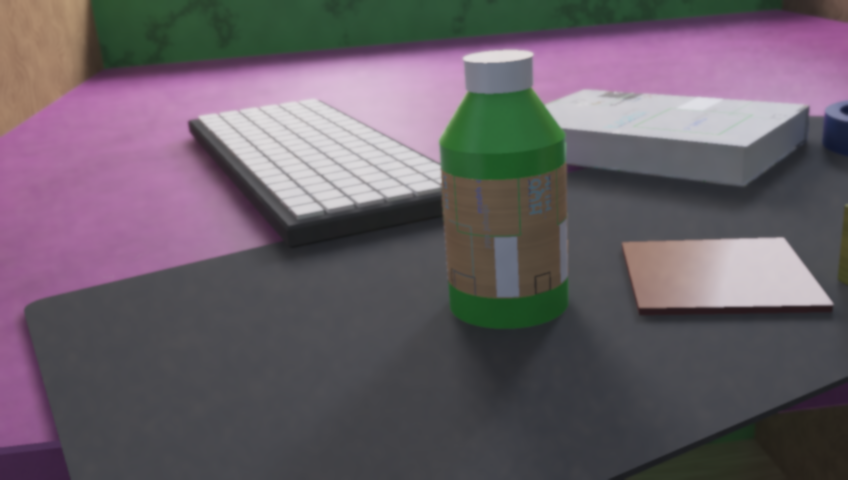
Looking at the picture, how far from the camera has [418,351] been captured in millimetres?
380

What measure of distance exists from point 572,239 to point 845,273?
0.141m

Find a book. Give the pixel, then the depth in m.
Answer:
(679, 134), 0.587 m

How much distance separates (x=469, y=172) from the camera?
0.374m

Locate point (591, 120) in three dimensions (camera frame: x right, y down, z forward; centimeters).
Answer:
(12.2, -8.7, 64.3)

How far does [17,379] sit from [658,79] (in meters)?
0.715

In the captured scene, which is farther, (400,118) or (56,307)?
(400,118)

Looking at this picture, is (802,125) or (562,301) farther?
(802,125)

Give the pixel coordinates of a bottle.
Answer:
[504, 198]

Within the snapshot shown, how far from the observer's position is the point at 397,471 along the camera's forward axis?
11.77 inches

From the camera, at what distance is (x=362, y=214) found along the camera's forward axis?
0.522 metres

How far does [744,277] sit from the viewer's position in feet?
1.372

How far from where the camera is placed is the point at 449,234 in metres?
0.397

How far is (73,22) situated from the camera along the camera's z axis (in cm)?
117.3

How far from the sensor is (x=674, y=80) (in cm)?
90.8

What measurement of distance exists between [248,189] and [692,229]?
288 millimetres

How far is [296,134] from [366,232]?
0.715ft

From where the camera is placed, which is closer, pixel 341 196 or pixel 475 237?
pixel 475 237

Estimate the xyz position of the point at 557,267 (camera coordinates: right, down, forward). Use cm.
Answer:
(6.0, 1.2, 39.4)
